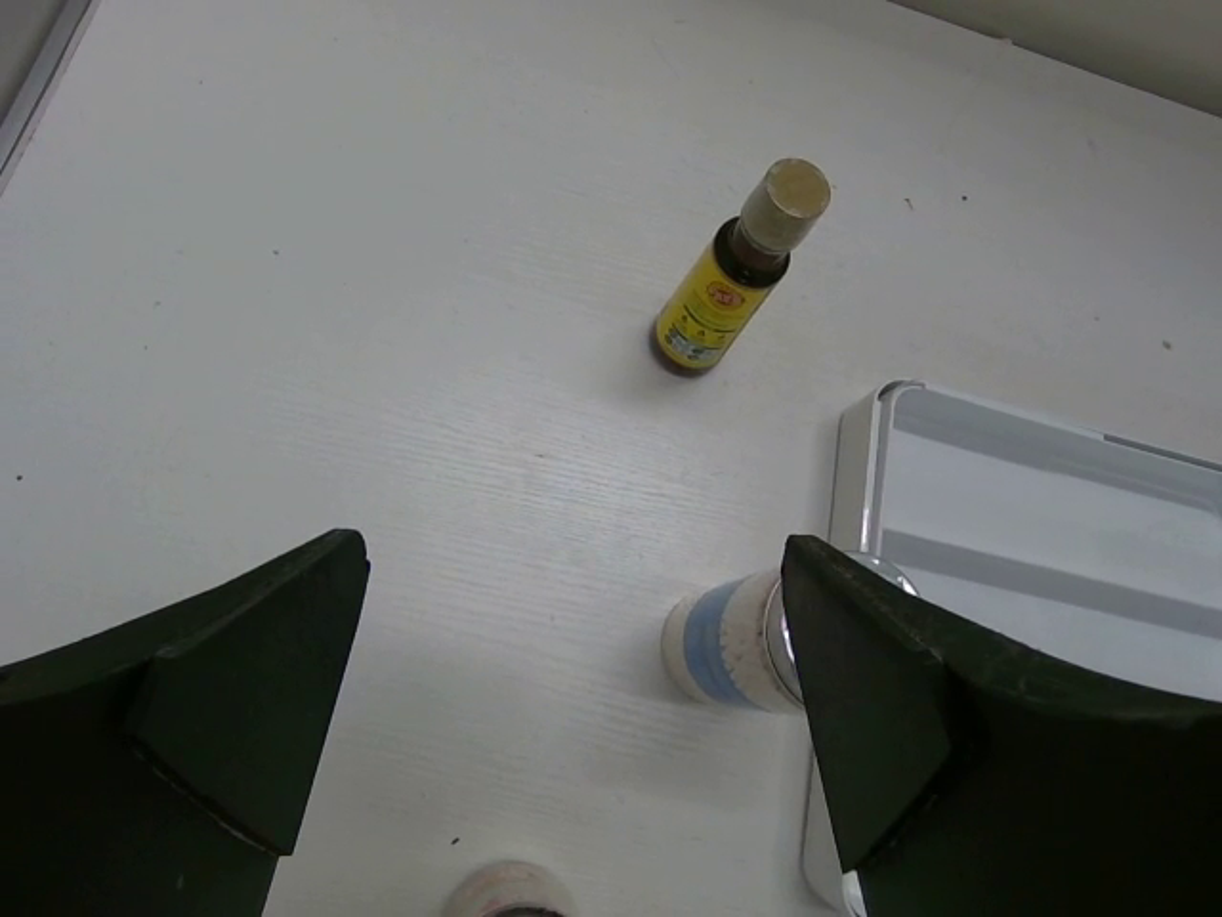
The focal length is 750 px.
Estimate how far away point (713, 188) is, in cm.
47.1
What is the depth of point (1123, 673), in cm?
43.1
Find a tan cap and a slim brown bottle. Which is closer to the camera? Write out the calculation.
Tan cap: pixel (791, 199), depth: about 29.3 cm
Slim brown bottle: pixel (728, 285), depth: about 34.2 cm
Compare the depths: 29.3 < 34.2
Answer: tan cap
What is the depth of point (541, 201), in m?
0.45
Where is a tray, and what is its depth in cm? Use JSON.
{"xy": [1062, 535], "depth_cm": 44.6}
